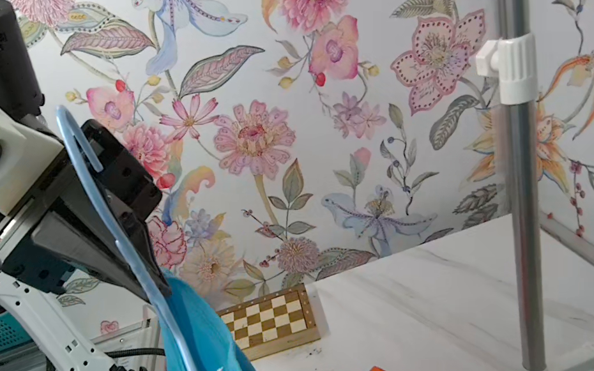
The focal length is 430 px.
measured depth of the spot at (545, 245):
78.7 cm.
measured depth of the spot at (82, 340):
52.9 cm.
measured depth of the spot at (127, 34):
71.6 cm.
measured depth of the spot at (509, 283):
73.0 cm.
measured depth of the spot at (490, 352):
62.3 cm.
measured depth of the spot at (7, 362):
91.7 cm.
